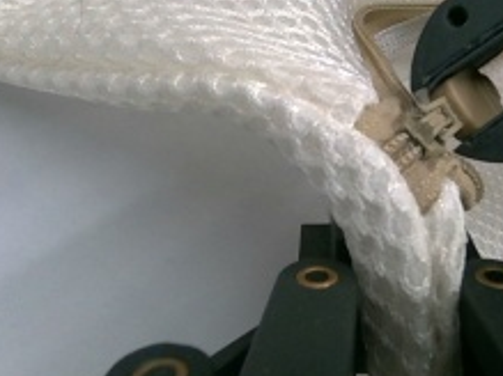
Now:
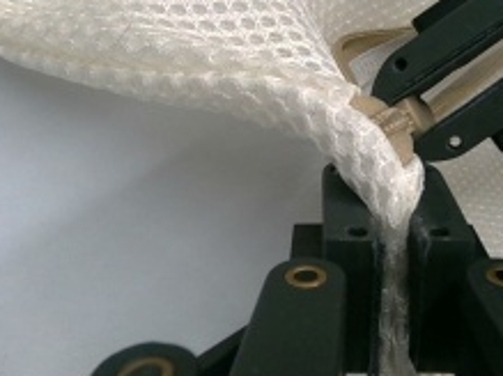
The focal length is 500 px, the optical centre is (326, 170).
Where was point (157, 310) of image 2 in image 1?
hidden
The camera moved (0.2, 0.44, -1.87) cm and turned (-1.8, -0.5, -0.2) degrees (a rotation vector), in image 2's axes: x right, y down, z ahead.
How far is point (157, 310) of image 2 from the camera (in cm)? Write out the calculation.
In image 1: hidden, so can't triangulate
Estimated depth ~ 10.8 cm
